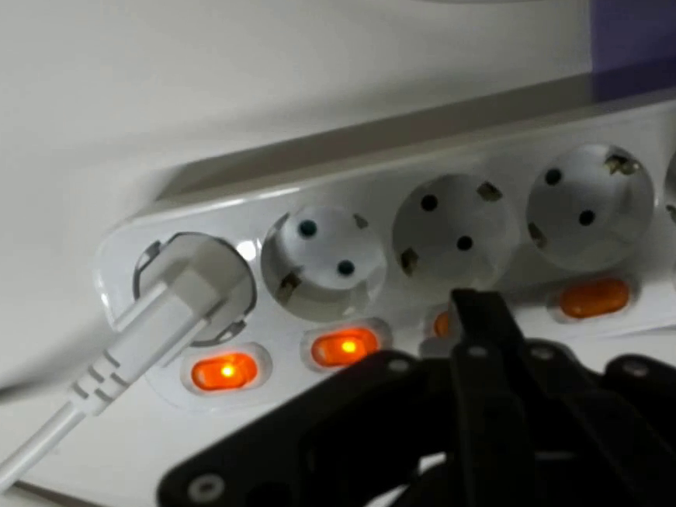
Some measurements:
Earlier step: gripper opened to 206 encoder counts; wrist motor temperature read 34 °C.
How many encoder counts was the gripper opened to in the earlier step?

206 encoder counts

Tell me the distance from the camera to the point at (84, 70). [centimetres]

It's about 20.3 centimetres away.

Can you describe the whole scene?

A white power strip with round sockets and orange switches lies at a slant on a pale surface. A white plug is in the leftmost socket, and some of the switches are glowing. The black gripper reaches in from the bottom right, and there is a purple patch in the top right corner.

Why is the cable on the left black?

The cable running from the plug on the left is white, not black.

Say the depth of the point at (261, 474). [centimetres]

8.9 centimetres or so.

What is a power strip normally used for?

Powering several electrical devices from one outlet.

what depth is the lit switch @ (341, 347) at
[centimetres]

I'd estimate 19.0 centimetres.

Does the point at (552, 29) lie beyond 10 centimetres of the camera? Return a boolean.

true

